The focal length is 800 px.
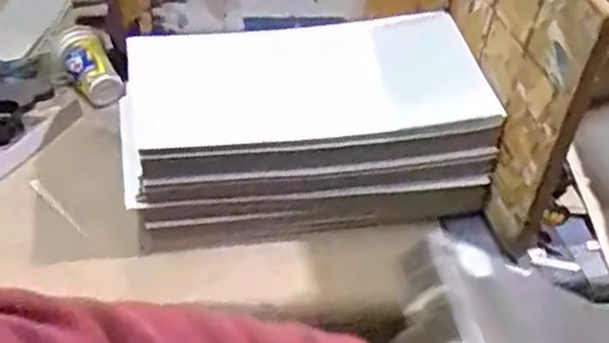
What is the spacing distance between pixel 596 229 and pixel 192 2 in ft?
1.662

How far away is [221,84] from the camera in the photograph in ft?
2.940

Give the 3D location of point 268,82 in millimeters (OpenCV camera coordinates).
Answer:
(-41, -101, 902)

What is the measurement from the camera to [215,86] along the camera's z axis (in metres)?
0.897

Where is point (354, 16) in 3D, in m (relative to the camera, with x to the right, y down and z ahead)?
(0.056, -0.173, 0.885)

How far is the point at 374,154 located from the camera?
2.626 feet

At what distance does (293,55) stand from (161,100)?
158 mm

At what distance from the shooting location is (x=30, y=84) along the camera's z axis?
38.49 inches

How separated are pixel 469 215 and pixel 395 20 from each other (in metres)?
0.228

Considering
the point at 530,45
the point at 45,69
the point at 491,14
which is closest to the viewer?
the point at 530,45

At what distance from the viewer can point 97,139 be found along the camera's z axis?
0.876m

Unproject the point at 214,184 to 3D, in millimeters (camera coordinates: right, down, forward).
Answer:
(-87, 13, 775)

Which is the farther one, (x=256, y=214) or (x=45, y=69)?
(x=45, y=69)

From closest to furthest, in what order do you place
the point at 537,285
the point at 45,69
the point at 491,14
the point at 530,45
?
the point at 537,285 → the point at 530,45 → the point at 491,14 → the point at 45,69

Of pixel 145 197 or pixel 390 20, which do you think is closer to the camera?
pixel 145 197

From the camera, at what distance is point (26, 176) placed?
2.803 feet

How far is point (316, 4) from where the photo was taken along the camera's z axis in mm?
878

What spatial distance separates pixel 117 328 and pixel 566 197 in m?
0.692

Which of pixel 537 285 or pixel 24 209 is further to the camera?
pixel 24 209

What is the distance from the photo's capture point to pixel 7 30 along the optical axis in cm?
110.9

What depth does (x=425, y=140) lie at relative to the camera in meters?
0.806

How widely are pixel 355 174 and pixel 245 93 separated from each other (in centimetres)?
17.6

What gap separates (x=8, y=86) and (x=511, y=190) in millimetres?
612
